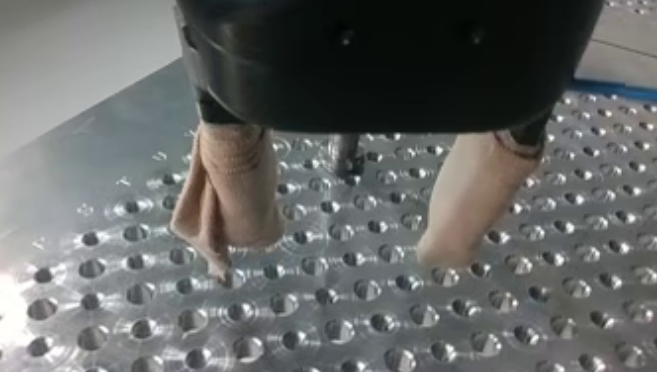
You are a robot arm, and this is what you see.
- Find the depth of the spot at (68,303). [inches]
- 7.3in
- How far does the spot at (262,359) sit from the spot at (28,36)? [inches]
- 71.8in
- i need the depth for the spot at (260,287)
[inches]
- 7.7in
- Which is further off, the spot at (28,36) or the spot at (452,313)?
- the spot at (28,36)
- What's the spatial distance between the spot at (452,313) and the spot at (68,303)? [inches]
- 4.7in
